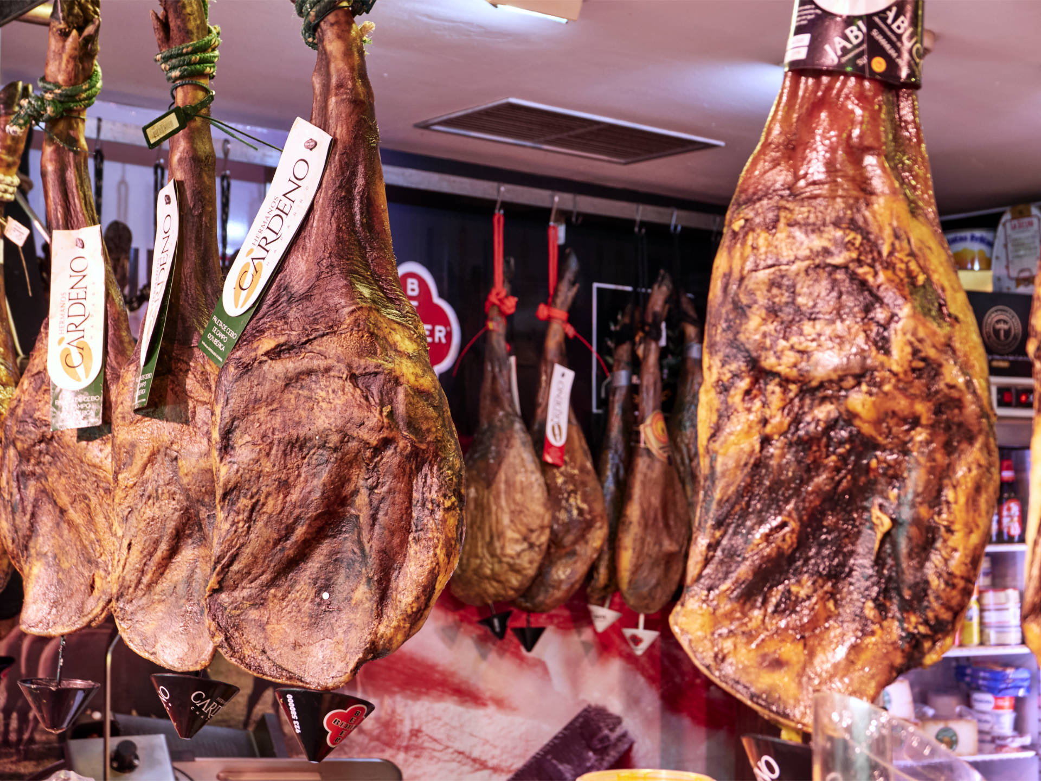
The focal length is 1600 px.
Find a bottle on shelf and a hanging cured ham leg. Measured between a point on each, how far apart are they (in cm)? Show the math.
Bottle on shelf: at (1010, 506), depth ≈ 394.4 cm
Hanging cured ham leg: at (837, 414), depth ≈ 139.3 cm
Difference in the image plane ≈ 96.6 cm
Depth difference = 394.4 - 139.3 = 255.1 cm
Straight-line distance = √(difference in the image plane² + depth difference²) = √(96.6² + 255.1²) = 272.8 cm
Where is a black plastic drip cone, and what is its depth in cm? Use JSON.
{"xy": [322, 717], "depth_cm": 160.5}
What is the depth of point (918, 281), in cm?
138.8
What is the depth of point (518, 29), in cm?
258.7
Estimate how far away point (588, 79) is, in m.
2.87
